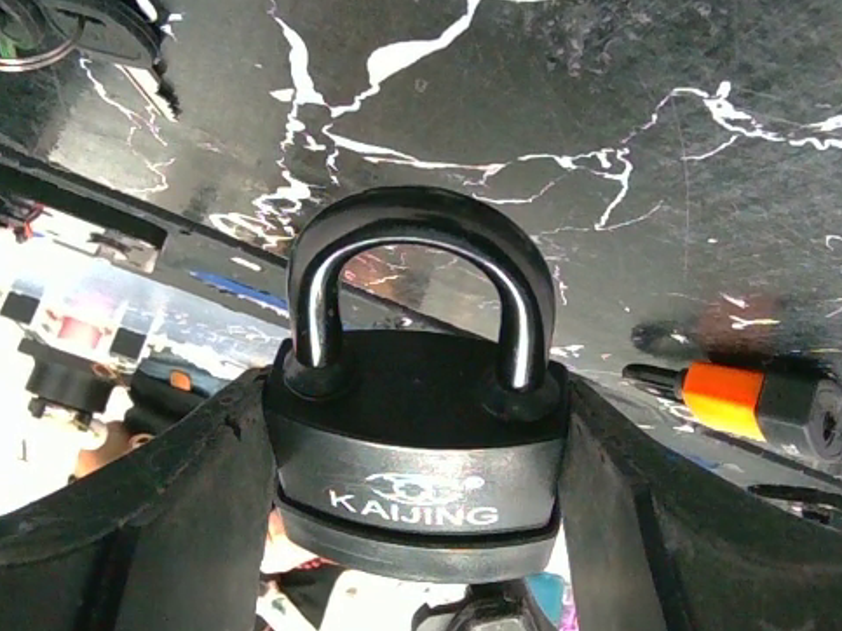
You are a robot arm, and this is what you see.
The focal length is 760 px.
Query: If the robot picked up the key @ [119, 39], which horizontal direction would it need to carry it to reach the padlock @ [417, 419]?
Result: Right
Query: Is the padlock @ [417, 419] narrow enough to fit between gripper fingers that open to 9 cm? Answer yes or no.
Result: Yes
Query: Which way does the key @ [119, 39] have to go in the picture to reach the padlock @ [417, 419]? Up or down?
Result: Down
